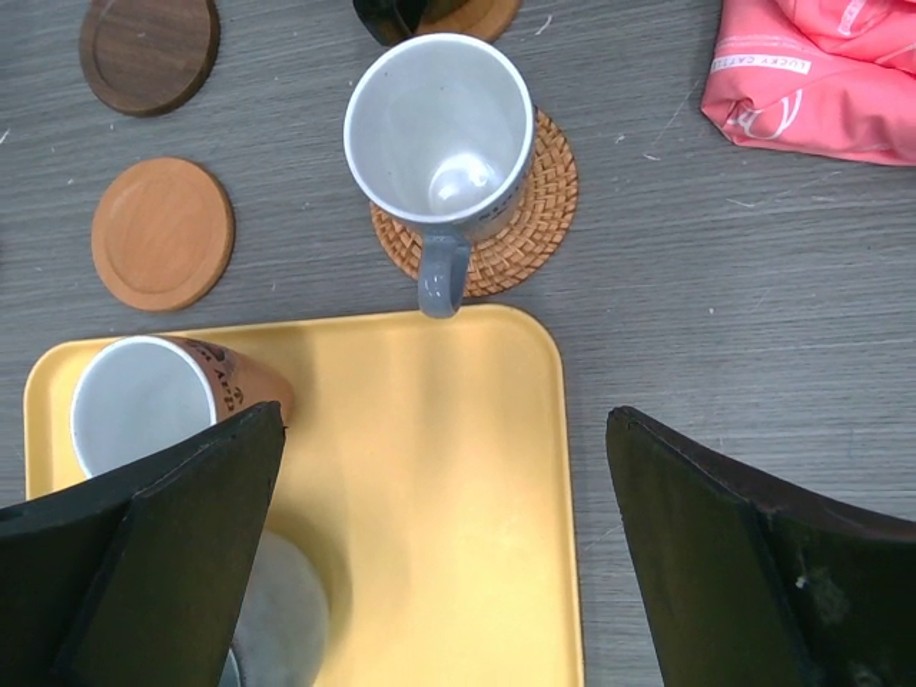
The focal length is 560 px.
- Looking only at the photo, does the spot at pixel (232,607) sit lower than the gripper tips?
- Yes.
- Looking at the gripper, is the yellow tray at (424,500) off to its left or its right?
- The answer is left.
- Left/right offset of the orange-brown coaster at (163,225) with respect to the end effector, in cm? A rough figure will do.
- 16 cm left, approximately.
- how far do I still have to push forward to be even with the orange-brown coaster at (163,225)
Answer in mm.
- About 176 mm.
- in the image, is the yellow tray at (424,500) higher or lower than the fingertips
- In the image, the yellow tray at (424,500) appears lower than the fingertips.
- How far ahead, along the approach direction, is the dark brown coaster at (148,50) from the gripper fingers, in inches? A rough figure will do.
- The dark brown coaster at (148,50) is 10 in ahead.
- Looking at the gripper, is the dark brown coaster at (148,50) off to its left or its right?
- Easy: left.
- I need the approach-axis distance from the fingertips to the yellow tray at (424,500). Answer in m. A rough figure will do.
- Looks like 0.04 m.
